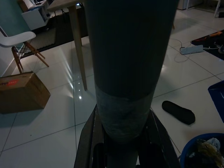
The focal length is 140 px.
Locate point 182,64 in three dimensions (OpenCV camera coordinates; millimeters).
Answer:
(614, -166, 1256)

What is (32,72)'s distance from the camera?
46.81 inches

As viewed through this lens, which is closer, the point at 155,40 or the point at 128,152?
the point at 155,40

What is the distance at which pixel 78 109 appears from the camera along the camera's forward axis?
113.0 centimetres

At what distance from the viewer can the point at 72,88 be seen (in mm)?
1346

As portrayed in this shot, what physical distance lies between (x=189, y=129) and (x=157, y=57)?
36.03 inches

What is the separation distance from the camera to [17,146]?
39.61 inches

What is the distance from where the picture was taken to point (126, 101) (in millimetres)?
56

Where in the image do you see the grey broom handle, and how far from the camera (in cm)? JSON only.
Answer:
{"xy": [128, 56], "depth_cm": 5.2}

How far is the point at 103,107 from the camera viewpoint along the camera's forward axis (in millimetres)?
62

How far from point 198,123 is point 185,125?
7.4 centimetres

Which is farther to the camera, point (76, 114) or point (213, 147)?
point (76, 114)

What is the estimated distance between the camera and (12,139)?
1064 mm

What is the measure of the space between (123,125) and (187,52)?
1517mm

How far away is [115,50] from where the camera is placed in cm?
5.1

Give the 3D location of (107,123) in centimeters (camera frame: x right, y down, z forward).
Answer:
(-0.2, 1.8, 6.4)

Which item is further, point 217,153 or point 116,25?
point 217,153

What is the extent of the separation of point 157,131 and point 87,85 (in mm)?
1284
